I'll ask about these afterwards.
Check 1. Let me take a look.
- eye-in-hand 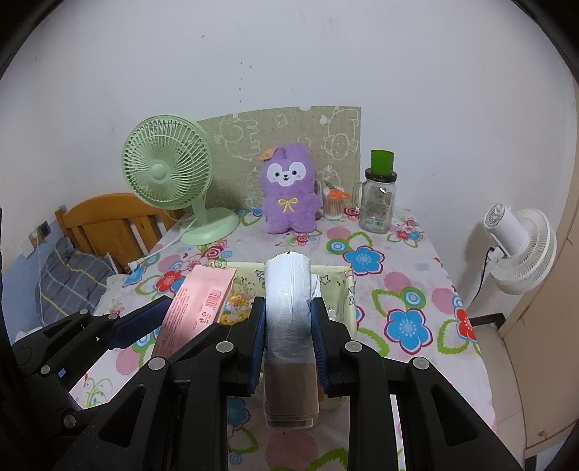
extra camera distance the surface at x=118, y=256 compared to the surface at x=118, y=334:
29 inches.
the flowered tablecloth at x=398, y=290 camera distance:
14 inches.
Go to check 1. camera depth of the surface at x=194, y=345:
4 inches.
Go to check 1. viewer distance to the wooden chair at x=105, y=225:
29 inches.
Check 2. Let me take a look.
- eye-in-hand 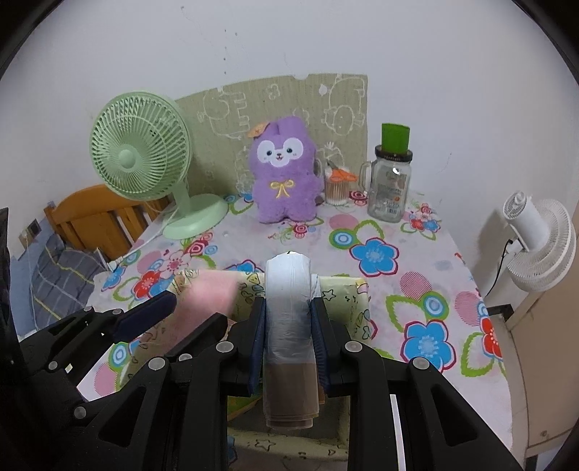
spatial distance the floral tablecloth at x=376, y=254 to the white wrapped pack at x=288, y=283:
11 inches.
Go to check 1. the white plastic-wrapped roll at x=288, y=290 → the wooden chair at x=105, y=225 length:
40 inches.
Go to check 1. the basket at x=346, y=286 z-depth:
10 inches.
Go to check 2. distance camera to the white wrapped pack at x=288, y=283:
5 inches.
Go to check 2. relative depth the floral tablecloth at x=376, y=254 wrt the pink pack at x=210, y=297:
5 inches.
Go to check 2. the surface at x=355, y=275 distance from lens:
13 inches.
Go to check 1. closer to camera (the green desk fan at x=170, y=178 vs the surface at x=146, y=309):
The surface at x=146, y=309.
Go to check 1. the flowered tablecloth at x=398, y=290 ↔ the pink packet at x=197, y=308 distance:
13 inches.
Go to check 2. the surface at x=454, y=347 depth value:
8 inches.
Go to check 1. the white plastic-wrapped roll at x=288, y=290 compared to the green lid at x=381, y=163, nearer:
The white plastic-wrapped roll.
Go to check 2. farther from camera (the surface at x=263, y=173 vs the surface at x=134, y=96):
The surface at x=263, y=173.
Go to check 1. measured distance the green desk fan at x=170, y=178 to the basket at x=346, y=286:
15 inches.
